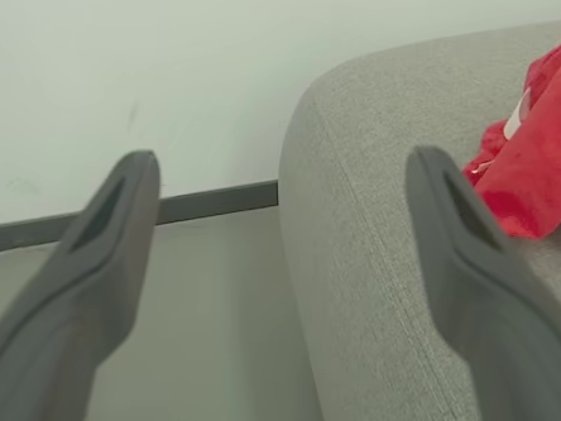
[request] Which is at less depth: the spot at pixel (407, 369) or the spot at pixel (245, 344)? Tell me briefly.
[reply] The spot at pixel (407, 369), I think.
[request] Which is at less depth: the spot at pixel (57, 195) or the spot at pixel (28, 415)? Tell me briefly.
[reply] The spot at pixel (28, 415), I think.
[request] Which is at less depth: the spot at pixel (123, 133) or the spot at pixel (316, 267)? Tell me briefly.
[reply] The spot at pixel (316, 267), I think.
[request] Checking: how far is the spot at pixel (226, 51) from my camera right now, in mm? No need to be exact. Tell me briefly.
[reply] Maybe 822 mm.
